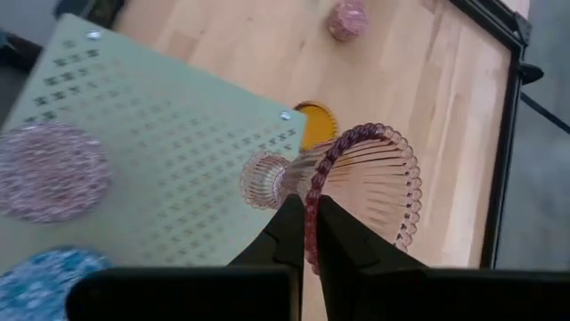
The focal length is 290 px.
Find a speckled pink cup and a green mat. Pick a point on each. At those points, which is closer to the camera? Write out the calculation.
Speckled pink cup: at (49, 171), depth ≈ 17.1 cm
Green mat: at (169, 152), depth ≈ 23.6 cm
Comparison: 17.1 < 23.6
Answer: speckled pink cup
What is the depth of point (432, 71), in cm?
56.3
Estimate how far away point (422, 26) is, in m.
0.57
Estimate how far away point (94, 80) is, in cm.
22.1
